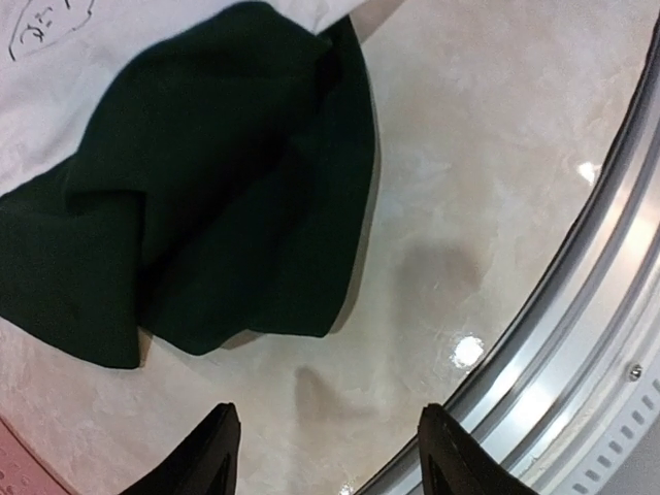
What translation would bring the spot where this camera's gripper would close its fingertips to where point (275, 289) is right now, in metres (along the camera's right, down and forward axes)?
(-0.021, -0.033, 0.049)

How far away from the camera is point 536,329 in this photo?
0.141 m

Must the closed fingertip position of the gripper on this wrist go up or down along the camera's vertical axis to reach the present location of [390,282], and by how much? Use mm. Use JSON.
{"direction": "up", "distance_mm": 36}

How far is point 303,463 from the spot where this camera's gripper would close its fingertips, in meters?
0.081

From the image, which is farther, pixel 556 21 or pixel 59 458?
pixel 59 458

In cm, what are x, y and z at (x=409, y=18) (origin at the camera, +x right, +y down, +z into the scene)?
(4.1, -11.1, 14.7)

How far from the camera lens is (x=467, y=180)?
144mm

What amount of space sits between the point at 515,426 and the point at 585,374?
0.046m

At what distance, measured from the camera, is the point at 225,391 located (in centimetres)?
15.3

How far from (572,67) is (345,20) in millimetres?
123

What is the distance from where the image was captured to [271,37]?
118 millimetres

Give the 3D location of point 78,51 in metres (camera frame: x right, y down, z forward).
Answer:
(-0.158, -0.122, 0.162)

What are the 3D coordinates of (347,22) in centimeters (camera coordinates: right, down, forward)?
(0.9, -9.7, 13.4)

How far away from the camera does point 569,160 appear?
0.140m

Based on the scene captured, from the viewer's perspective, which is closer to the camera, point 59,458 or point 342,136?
point 342,136

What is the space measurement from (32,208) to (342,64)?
18.9 cm

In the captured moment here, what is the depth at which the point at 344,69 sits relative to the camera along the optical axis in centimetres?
13.7

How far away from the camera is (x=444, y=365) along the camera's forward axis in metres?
0.145

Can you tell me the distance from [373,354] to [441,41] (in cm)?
15.1

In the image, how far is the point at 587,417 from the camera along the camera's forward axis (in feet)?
0.448

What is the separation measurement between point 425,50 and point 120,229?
16.6 cm

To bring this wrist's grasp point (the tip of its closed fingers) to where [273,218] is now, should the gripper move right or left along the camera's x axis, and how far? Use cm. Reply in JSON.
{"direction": "left", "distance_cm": 2.2}

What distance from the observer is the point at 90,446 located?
16.0cm

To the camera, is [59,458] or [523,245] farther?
[59,458]

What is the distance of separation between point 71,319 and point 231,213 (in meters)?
0.113
